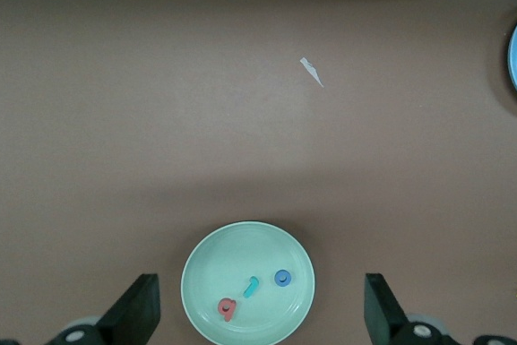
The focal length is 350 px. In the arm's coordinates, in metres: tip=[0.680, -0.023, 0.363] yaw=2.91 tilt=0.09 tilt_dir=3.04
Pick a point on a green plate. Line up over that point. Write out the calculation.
Green plate: at (220, 254)
Going straight down, the gripper lands at: (257, 172)
Offset right in the image ~ -0.058 m
Offset up in the image ~ -0.123 m
Image right, in the arm's axes = (cos(yaw), sin(yaw)) = (cos(2.91), sin(2.91)) = (-0.973, 0.230)
Image up, in the arm's axes = (-sin(yaw), cos(yaw)) = (-0.230, -0.973)
Move = offset right * image right + offset up * image up = -0.058 * (-0.973, 0.230) + (-0.123) * (-0.230, -0.973) = (0.085, 0.106) m
Target = tip + move = (0.680, -0.023) + (0.085, 0.106) = (0.765, 0.083) m
Length of the move = sqrt(0.085**2 + 0.106**2) = 0.136 m
Lined up before the move (within 0.02 m)? 0.136 >= 0.02, so no
